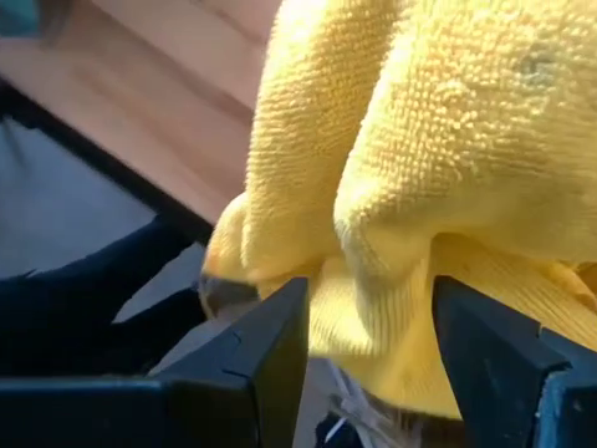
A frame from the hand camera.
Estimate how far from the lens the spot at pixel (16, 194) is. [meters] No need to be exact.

1.67 m.

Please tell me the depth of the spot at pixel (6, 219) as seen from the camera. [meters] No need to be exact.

1.75 m.

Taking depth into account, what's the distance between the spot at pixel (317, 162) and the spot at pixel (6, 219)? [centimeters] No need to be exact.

201 cm.

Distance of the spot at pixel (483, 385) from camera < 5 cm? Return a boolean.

False

